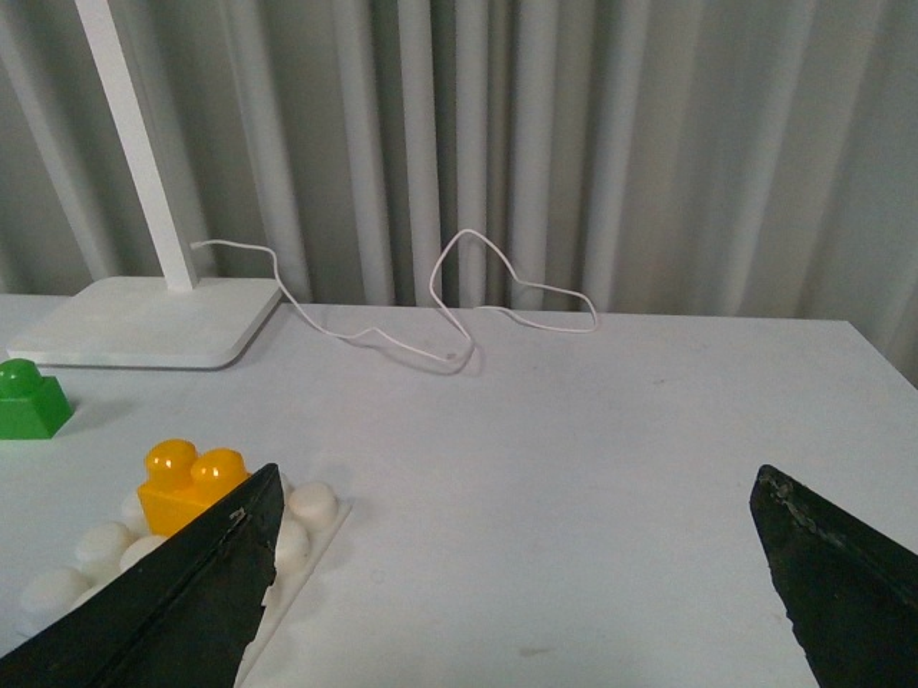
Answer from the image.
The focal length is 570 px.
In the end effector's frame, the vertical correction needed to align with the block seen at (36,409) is 0.175 m down.
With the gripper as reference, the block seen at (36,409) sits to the left.
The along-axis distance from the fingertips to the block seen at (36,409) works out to 0.260 m.
